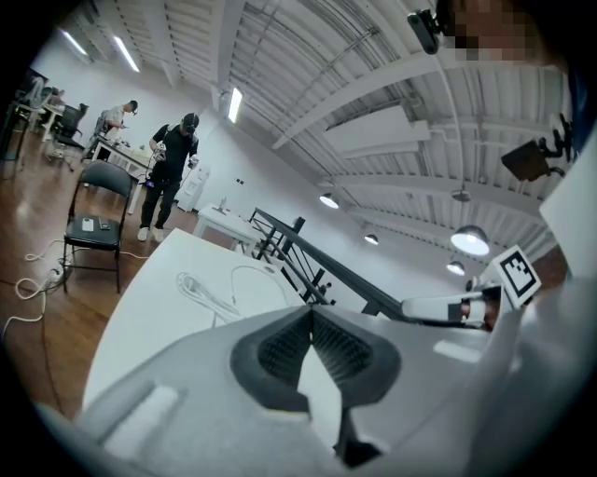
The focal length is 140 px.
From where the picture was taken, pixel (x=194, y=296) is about 1 foot away.
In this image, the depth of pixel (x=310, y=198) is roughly 14 feet.
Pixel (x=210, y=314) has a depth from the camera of 1 foot.
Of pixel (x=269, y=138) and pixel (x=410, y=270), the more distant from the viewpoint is pixel (x=410, y=270).
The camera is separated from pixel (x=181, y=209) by 9 feet.
